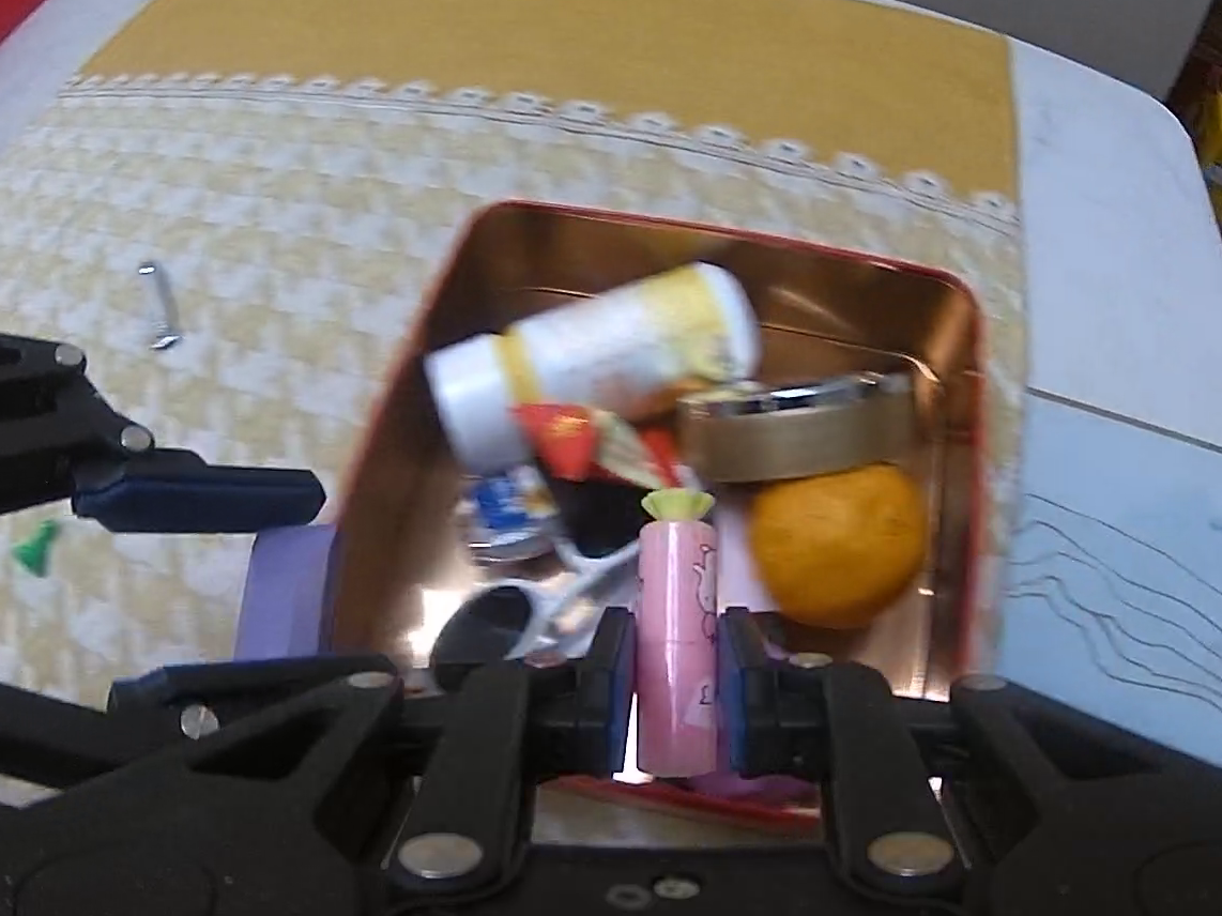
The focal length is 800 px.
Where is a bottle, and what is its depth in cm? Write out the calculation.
Location: (651, 340)
Edges: (442, 421), (750, 306)
Size in the image = √((750 − 442)² + (421 − 306)²) = 329 px
True size ≈ 10.6 cm
Distance = focal length × true size / size in the image = 800 × 10.6 / 329 = 25.8 cm
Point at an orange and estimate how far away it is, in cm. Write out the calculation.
Location: (841, 543)
Edges: (756, 567), (925, 533)
Size in the image = √((925 − 756)² + (567 − 533)²) = 172 px
True size ≈ 4.7 cm
Distance = focal length × true size / size in the image = 800 × 4.7 / 172 = 21.9 cm
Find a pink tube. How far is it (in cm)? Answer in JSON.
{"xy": [681, 552], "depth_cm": 14.1}
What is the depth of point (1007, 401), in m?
0.300
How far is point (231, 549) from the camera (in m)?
0.268
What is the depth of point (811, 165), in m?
0.361
